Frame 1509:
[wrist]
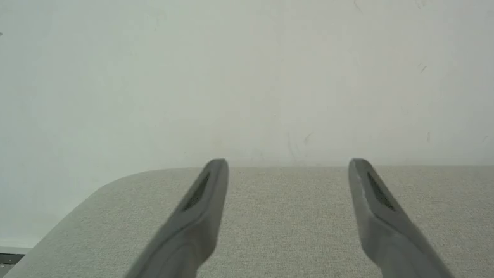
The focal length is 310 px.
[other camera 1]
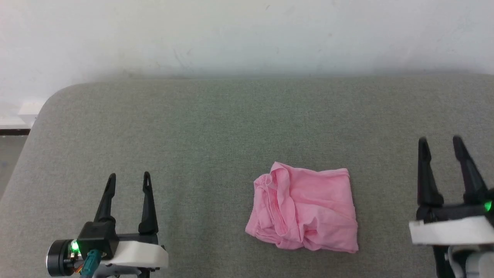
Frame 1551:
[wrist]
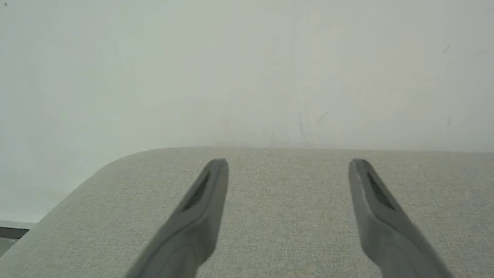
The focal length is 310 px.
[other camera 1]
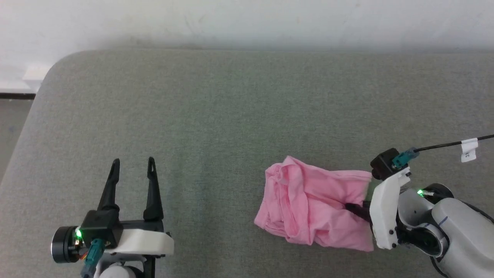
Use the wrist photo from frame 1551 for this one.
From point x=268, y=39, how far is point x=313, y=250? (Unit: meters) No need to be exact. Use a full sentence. The real-world distance between point x=268, y=39 and point x=313, y=250 is approximately 0.35 m.
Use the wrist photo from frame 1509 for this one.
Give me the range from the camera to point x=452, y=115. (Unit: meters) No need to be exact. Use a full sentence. The range from the camera to point x=452, y=115 is 0.51 m.
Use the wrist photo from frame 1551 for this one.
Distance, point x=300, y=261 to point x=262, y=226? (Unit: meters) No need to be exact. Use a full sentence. Taking depth into account, point x=300, y=261 and point x=262, y=226 are 0.06 m apart.
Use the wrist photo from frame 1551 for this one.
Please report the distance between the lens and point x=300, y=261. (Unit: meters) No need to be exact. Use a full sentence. The z-distance from the camera to point x=300, y=261 is 0.26 m.
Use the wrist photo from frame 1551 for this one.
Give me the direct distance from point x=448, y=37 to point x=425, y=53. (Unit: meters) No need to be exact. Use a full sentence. The distance separating point x=448, y=37 and point x=425, y=53 is roughly 0.04 m.
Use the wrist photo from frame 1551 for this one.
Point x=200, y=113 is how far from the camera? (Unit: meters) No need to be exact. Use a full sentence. From where the picture was taken, point x=200, y=113 is about 0.59 m away.
